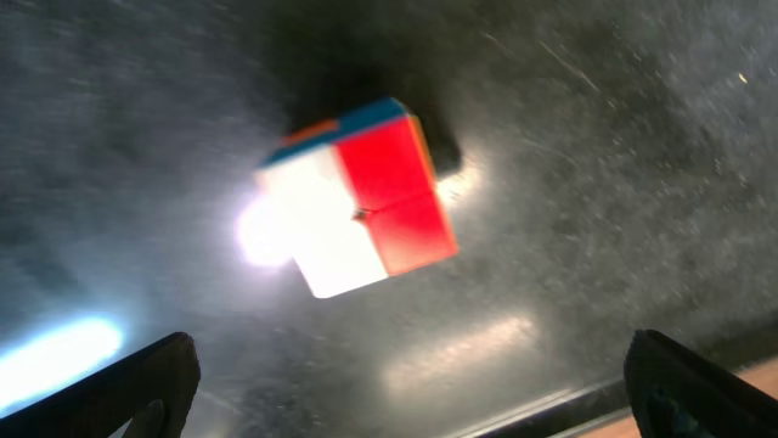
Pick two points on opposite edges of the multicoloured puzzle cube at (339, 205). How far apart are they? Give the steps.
Physical span ≈ 4.9 cm
Edges: (285, 225), (433, 172)
Span in the image = sqrt((433 - 285)^2 + (225 - 172)^2) = 157 px
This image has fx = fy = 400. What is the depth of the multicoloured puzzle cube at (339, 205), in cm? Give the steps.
Distance from the camera = focal length * physical span / span in the image = 400 * 4.9 / 157 = 12.5 cm
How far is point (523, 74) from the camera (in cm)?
16.5
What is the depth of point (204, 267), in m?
0.185
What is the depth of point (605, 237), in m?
0.196
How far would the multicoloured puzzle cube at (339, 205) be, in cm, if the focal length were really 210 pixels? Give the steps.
Distance from the camera = focal length * physical span / span in the image = 210 * 4.9 / 157 = 6.6 cm
